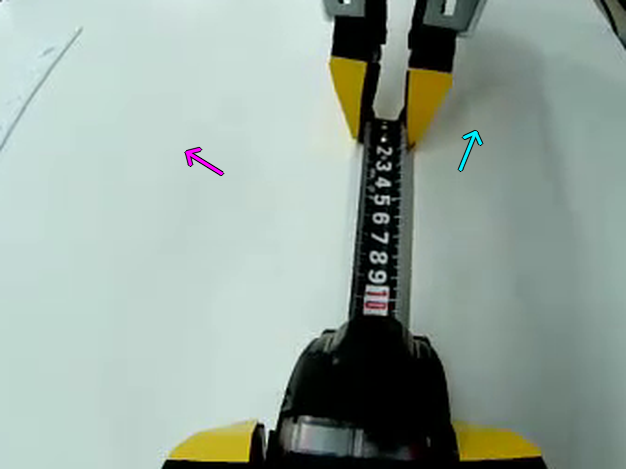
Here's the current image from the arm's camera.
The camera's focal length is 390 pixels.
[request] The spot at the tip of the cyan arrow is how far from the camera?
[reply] It's 21.0 cm away.
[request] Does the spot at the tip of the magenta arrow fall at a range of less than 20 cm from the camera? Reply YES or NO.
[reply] NO
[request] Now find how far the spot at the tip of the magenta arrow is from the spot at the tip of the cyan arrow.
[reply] That's roughly 17.7 cm.
